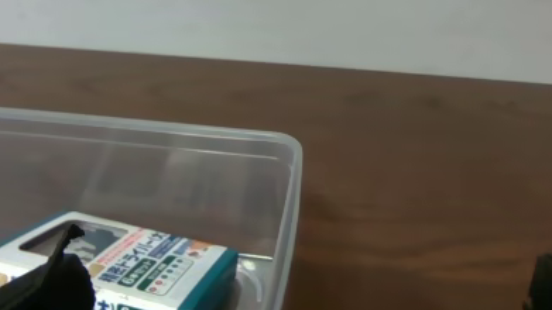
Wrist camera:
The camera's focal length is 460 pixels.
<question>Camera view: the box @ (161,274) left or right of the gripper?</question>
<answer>left</answer>
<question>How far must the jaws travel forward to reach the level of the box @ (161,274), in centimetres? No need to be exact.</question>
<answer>approximately 13 centimetres</answer>
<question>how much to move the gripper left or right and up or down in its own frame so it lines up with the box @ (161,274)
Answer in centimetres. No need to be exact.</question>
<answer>8 centimetres to the left; 11 centimetres down</answer>
